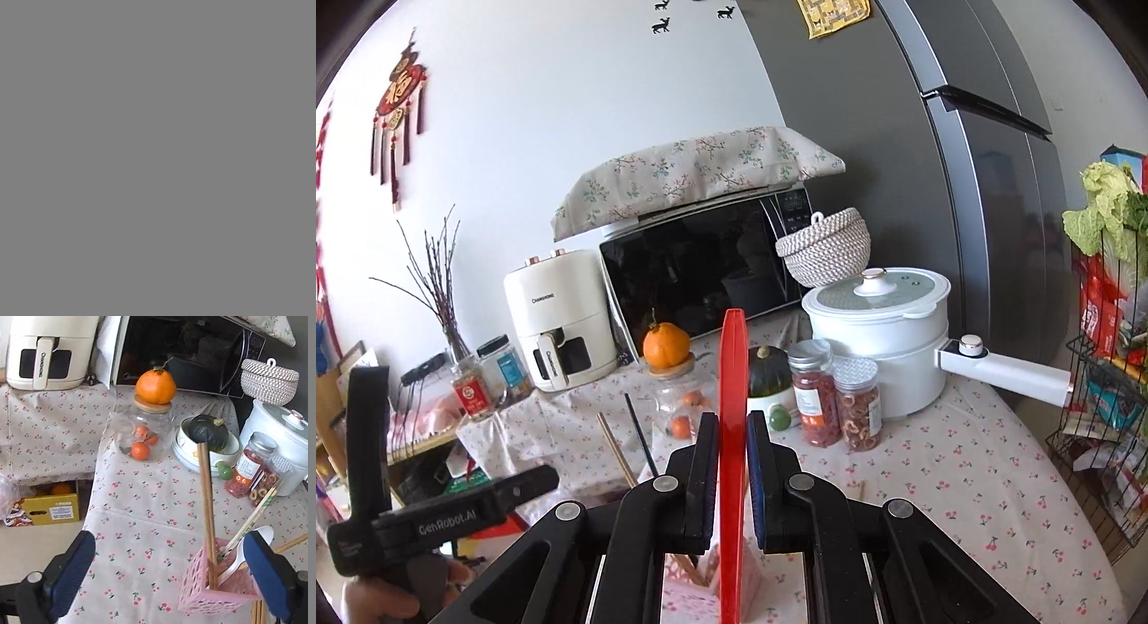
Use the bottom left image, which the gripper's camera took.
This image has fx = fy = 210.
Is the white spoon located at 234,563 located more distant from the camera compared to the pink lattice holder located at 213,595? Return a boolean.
True
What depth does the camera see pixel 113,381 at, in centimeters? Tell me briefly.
I'd say 46.8 centimeters.
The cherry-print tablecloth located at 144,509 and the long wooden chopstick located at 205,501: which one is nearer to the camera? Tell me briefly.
That would be the long wooden chopstick.
